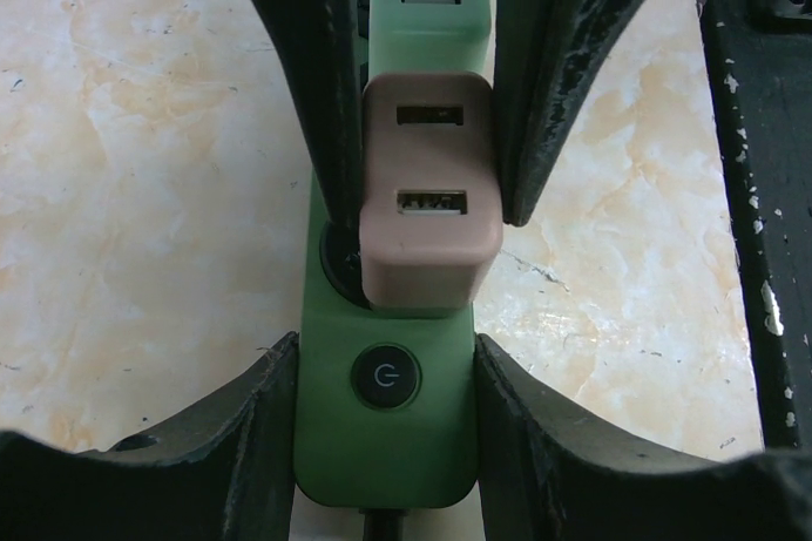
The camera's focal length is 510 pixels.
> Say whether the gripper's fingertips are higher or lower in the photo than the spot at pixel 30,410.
In the photo, the gripper's fingertips appear higher than the spot at pixel 30,410.
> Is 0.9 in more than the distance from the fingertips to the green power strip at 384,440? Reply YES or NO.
NO
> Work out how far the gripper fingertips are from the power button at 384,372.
25 mm from the fingertips.
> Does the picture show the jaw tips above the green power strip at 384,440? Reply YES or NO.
YES.
